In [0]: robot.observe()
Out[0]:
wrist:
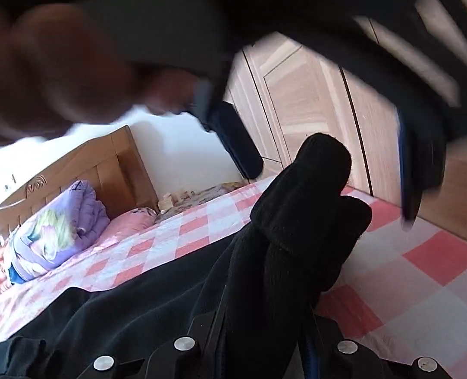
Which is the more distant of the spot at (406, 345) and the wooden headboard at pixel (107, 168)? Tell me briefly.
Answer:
The wooden headboard at pixel (107, 168) is deeper.
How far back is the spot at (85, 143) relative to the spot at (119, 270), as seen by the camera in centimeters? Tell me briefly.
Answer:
Around 127 centimeters, I think.
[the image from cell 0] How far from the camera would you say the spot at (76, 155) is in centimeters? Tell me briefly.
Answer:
It's about 166 centimeters away.
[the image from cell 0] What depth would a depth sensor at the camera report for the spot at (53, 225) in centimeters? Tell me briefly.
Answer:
It's 115 centimeters away.
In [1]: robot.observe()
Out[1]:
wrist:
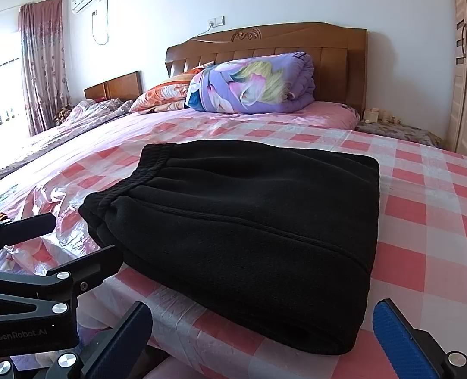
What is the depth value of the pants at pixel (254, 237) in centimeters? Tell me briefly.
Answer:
Roughly 18 centimeters.
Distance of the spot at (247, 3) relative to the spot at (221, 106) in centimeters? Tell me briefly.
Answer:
Best guess: 111 centimeters.
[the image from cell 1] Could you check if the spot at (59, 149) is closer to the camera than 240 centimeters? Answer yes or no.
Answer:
Yes.
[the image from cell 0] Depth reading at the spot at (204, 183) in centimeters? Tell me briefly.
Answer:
It's about 188 centimeters away.
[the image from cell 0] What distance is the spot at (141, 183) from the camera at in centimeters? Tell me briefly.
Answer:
Estimated at 175 centimeters.
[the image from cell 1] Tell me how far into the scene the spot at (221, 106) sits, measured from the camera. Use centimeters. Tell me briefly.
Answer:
Maybe 147 centimeters.
